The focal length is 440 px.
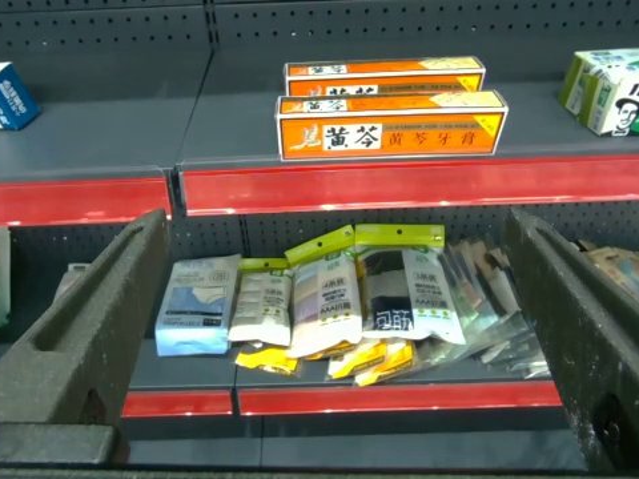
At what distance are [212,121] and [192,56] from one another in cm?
19.9

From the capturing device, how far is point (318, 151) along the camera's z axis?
36.5 cm

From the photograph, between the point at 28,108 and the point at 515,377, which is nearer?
the point at 28,108

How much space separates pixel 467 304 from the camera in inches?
29.47

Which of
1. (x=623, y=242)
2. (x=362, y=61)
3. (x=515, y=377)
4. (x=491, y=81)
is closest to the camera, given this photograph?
(x=362, y=61)

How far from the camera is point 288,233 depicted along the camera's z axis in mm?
830

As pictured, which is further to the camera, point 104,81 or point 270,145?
point 104,81

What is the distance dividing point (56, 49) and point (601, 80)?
2.144ft

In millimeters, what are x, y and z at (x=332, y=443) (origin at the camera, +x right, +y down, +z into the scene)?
(27, 450, 959)

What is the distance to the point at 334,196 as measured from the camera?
1.227ft

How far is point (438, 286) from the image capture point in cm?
72.1

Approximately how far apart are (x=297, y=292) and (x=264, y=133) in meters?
0.407

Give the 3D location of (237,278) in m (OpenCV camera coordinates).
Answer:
(-0.150, 0.072, 0.792)

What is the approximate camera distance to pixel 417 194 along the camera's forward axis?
1.249 feet

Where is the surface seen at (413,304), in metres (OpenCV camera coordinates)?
(0.143, 0.099, 0.675)

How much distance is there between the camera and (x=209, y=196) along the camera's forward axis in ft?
1.220

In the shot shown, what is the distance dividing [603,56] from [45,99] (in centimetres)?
59.0

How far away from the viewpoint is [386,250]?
2.532ft

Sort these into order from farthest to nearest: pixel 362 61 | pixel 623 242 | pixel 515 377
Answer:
1. pixel 623 242
2. pixel 515 377
3. pixel 362 61

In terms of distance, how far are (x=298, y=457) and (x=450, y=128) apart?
2.668 feet

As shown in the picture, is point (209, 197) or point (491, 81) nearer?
point (209, 197)

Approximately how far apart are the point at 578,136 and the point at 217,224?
23.14 inches

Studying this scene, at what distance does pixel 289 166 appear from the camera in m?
0.365
